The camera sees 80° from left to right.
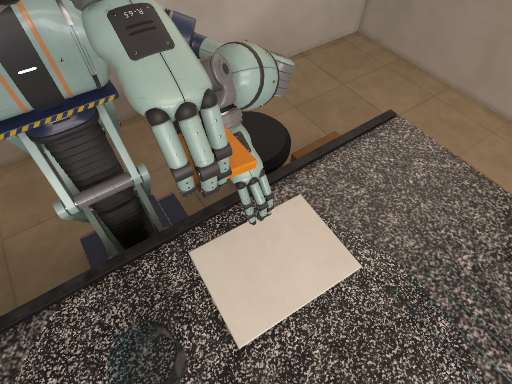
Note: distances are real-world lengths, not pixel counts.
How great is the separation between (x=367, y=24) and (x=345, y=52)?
16.44 inches

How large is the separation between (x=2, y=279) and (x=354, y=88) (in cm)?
268.0

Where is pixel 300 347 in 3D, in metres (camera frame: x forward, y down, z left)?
(0.636, 0.321, -0.092)

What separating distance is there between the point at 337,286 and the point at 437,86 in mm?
2563

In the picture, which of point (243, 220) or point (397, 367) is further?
point (243, 220)

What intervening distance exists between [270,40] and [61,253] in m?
2.178

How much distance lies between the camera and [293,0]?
242.8cm

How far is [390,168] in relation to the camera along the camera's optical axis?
36.39 inches

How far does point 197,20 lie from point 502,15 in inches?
81.87

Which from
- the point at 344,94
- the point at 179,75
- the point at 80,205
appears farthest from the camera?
the point at 344,94

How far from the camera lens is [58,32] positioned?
0.579 metres

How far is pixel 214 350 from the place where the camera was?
24.83 inches

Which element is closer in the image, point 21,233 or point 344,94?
point 21,233

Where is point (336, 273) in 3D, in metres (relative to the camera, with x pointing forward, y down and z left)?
(0.724, 0.192, -0.189)

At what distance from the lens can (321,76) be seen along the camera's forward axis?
8.709ft

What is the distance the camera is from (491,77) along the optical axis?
232.2 centimetres

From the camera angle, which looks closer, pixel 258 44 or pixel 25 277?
pixel 25 277

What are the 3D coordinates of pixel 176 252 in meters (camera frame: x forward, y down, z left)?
(0.756, 0.149, 0.195)

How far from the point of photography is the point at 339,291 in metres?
0.705

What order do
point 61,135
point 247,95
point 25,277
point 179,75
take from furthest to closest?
point 25,277 → point 61,135 → point 247,95 → point 179,75

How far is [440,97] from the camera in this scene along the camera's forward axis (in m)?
2.508

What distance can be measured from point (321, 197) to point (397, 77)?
2.312 metres

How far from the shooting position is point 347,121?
232.2 centimetres
